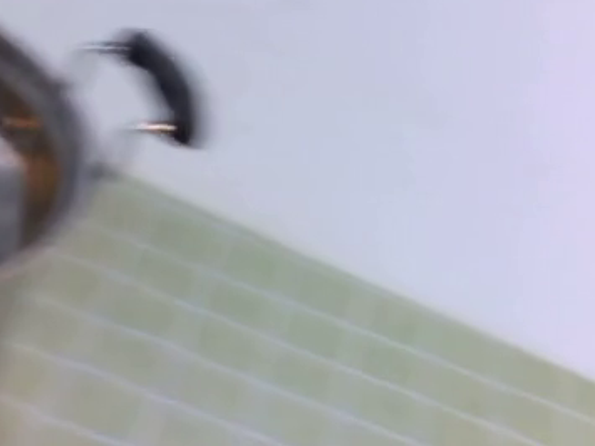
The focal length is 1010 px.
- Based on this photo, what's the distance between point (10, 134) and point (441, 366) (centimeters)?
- about 30.1 centimetres
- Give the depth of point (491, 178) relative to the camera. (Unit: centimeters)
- about 62.2 centimetres
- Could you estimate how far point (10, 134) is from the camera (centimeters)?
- about 44.8 centimetres
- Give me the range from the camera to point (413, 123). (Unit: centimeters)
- about 61.0 centimetres
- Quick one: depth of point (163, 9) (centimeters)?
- about 59.4 centimetres
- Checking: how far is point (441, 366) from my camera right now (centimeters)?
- about 61.9 centimetres
